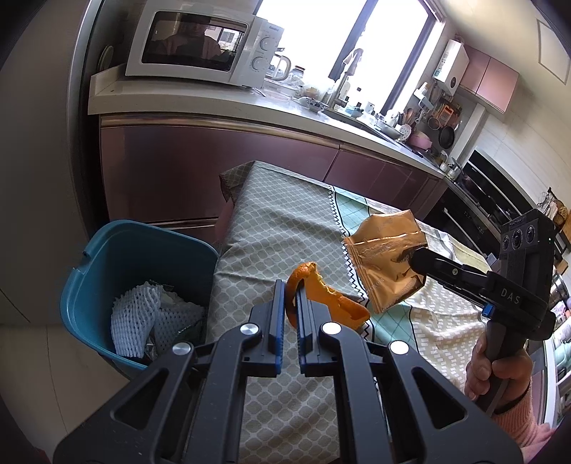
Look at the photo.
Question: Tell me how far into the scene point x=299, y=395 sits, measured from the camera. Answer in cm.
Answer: The depth is 14.3 cm.

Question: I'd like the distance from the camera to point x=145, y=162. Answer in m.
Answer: Depth: 0.417 m.

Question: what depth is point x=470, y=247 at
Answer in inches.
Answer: It's 52.9 in away.

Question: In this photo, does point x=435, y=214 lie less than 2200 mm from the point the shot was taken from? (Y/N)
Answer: Y

